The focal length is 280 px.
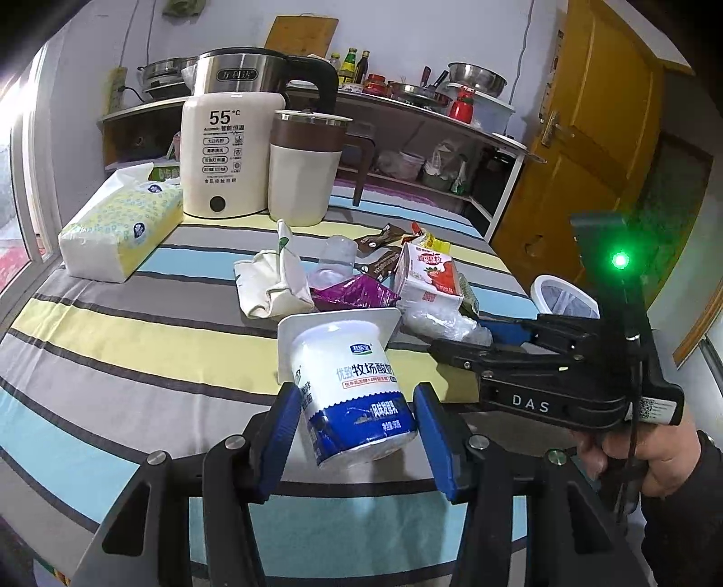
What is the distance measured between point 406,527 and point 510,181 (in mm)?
1123

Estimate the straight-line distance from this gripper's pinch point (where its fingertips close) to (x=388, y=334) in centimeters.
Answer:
3.4

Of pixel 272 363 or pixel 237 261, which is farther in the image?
pixel 237 261

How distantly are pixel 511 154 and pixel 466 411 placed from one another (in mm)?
1484

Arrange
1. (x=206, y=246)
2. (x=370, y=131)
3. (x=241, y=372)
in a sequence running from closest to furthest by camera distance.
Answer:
(x=241, y=372) → (x=206, y=246) → (x=370, y=131)

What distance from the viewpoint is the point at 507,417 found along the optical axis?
173 millimetres

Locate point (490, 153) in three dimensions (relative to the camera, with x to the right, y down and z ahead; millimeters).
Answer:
(661, -810, 1104)

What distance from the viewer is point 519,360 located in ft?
0.45

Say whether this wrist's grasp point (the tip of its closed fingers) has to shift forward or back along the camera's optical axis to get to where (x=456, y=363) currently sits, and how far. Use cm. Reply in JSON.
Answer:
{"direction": "forward", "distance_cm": 4.6}

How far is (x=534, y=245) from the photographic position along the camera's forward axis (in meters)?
1.15

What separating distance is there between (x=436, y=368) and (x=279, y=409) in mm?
133

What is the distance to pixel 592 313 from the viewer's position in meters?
0.38

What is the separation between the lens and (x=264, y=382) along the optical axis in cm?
15.9

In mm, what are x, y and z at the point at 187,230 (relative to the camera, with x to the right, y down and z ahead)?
(-198, -99, 267)

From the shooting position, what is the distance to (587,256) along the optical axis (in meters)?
0.09

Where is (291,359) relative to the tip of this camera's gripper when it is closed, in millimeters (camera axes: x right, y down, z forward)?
(-33, -13, 4)

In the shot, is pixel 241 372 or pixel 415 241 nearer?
pixel 241 372

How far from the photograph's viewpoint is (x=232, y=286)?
215 mm

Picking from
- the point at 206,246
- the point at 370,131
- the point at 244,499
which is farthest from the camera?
the point at 370,131

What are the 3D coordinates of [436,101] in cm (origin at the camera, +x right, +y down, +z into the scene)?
(27.9, -76.4, 74.4)

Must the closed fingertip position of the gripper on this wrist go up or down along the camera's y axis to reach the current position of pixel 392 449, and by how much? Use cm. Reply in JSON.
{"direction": "down", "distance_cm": 2.6}

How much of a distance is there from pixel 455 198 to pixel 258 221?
123.3 cm

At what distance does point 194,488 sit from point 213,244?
0.25m

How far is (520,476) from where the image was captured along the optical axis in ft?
0.20

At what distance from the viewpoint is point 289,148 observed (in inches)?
9.77

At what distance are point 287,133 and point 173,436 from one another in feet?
0.94
